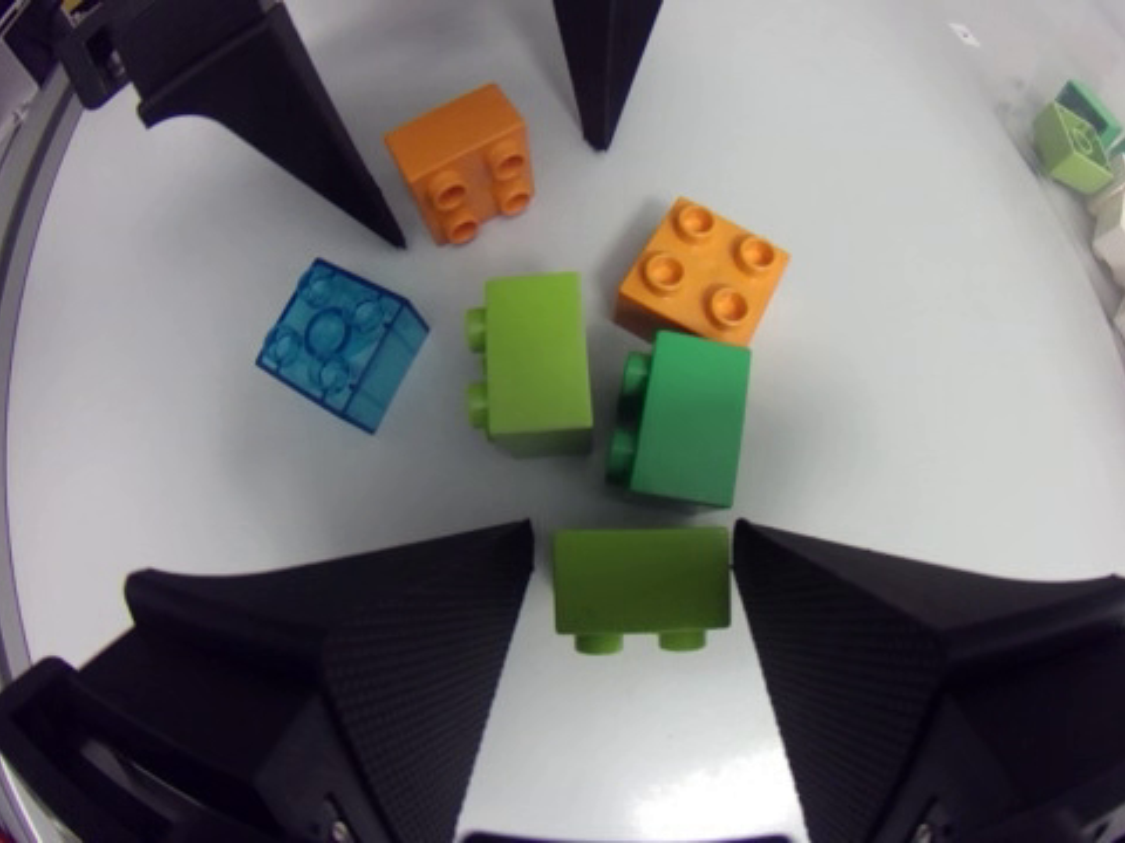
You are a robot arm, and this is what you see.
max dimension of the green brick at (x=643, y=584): 0.031m
